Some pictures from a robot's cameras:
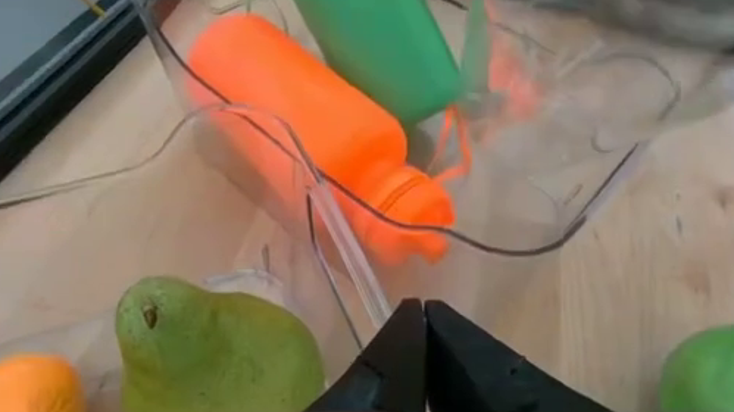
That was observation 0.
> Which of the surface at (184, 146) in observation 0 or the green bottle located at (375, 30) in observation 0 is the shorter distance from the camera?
the green bottle located at (375, 30) in observation 0
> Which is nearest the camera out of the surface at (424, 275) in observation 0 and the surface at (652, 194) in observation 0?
the surface at (424, 275) in observation 0
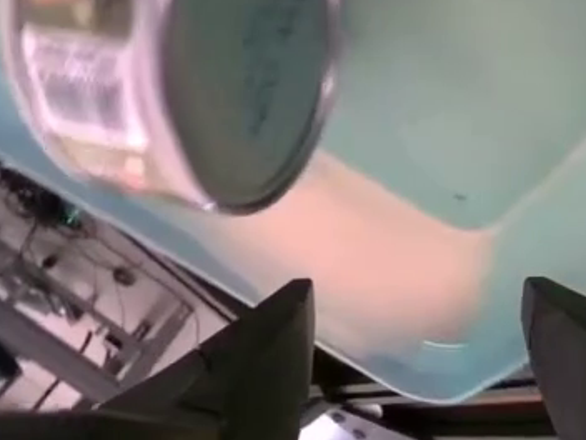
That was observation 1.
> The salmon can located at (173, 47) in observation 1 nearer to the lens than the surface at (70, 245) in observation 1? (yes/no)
yes
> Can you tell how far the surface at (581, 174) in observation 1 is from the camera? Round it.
around 16 centimetres
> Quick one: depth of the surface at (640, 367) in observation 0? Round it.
around 25 centimetres
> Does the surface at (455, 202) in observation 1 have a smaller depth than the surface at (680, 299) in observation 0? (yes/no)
yes
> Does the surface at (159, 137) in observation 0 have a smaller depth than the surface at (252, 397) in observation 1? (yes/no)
no
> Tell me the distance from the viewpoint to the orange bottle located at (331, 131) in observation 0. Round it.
around 25 centimetres
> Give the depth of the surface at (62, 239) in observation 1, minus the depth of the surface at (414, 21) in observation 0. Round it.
246 centimetres
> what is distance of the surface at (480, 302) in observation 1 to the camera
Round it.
around 22 centimetres
